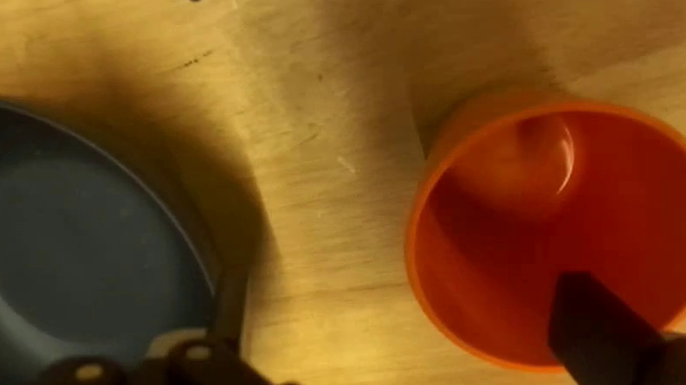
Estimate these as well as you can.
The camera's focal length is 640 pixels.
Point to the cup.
(494,178)
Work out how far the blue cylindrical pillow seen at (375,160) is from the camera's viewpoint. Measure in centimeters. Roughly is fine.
This image doesn't seem to have a blue cylindrical pillow in it.
